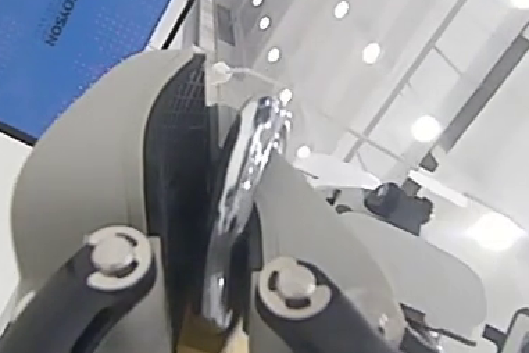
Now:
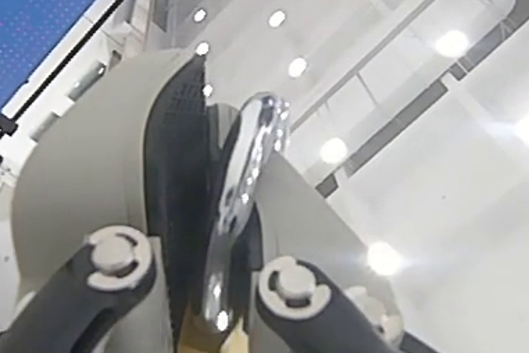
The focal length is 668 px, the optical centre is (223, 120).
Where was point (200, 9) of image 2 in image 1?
[263, 16]
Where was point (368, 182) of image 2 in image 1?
[468, 153]
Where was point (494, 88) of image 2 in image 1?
out of view
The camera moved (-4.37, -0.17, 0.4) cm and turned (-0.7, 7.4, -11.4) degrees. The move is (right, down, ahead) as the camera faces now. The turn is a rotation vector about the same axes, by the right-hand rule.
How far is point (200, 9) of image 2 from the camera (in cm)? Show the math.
In image 1: (263, 16)
Lens distortion: small
With the camera's turn undone = (263, 16) rotated by (0.7, -7.4, 11.4) degrees = (198, 9)
Disparity in x = 198 - 200 = -2 px, too small to triangulate
Depth by eye: about 1355.9 cm
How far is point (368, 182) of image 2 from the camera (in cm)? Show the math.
In image 1: (468, 153)
Lens distortion: small
With the camera's turn undone = (468, 153) rotated by (0.7, -7.4, 11.4) degrees = (364, 181)
Disparity in x = 364 - 368 = -4 px, too small to triangulate
Depth by eye: about 1007.7 cm
